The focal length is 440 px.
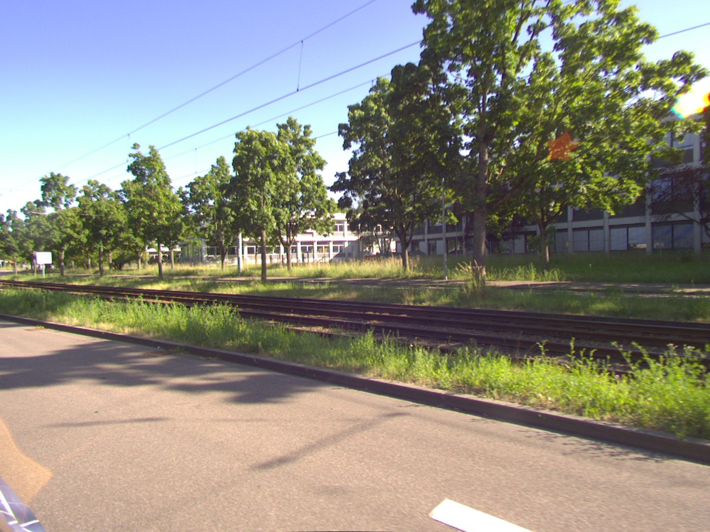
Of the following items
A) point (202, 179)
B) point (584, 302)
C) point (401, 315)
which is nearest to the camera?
point (584, 302)

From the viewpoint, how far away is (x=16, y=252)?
6139 centimetres

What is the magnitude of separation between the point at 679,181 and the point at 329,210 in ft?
89.7

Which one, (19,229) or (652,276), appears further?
(19,229)

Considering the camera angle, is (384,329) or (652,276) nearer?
(384,329)

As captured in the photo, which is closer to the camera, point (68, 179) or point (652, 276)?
point (652, 276)

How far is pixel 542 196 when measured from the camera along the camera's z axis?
87.0 ft

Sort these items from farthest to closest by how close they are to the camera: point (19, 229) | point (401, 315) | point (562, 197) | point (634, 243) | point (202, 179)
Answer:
point (19, 229)
point (202, 179)
point (634, 243)
point (562, 197)
point (401, 315)

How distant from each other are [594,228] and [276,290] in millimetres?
35550

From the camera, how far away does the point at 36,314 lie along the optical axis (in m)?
12.8

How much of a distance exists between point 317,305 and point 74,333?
25.9ft

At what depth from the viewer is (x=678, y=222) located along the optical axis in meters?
37.9

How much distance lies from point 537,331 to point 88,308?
12.0 metres

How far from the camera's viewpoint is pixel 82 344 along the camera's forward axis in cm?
879

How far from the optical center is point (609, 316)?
10964mm

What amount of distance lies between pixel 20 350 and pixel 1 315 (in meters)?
6.96

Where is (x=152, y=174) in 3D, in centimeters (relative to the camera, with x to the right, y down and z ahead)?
(-1424, -626, 3077)

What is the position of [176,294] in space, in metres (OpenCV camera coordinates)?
(-10.17, 1.59, 24.96)

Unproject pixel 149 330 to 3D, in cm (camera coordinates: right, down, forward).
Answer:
(-432, 131, 921)

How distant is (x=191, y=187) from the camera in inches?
1861

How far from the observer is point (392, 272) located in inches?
1330

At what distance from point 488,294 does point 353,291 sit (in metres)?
5.66

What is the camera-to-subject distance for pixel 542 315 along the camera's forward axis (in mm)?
11732
